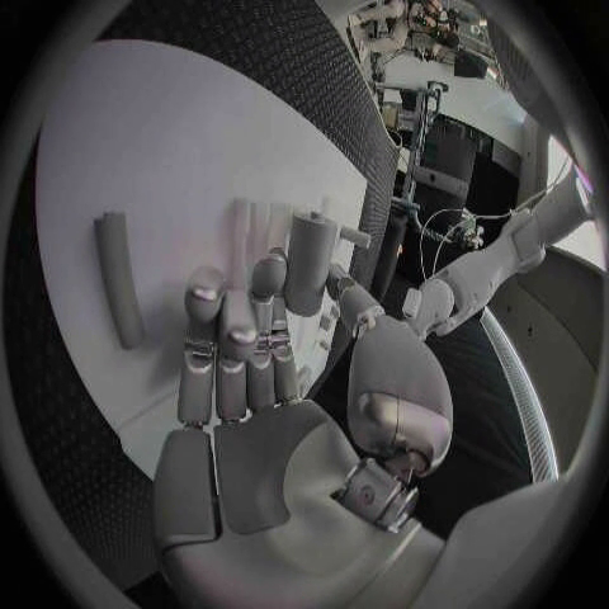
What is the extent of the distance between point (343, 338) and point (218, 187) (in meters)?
0.519

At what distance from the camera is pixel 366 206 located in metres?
0.315

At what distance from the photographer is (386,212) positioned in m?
0.511

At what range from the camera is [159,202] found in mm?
61

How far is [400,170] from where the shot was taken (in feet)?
4.539

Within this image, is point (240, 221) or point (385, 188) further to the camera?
point (385, 188)

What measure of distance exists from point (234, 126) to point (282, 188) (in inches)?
2.16

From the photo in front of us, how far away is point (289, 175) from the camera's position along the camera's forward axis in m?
0.124

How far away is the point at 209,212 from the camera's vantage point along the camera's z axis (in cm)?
8.5

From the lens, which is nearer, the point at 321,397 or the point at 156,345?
the point at 156,345

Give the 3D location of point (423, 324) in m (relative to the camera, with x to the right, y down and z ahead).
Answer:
(0.255, 0.035, 0.298)

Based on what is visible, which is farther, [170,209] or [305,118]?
[305,118]

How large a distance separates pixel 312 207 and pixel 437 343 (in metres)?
2.035

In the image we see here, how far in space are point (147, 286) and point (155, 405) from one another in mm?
70

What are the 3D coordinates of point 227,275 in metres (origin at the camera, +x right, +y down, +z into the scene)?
(-0.050, -0.015, 0.111)

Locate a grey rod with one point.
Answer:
(118, 281)

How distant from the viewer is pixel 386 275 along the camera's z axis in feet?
4.446

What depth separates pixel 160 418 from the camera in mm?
90
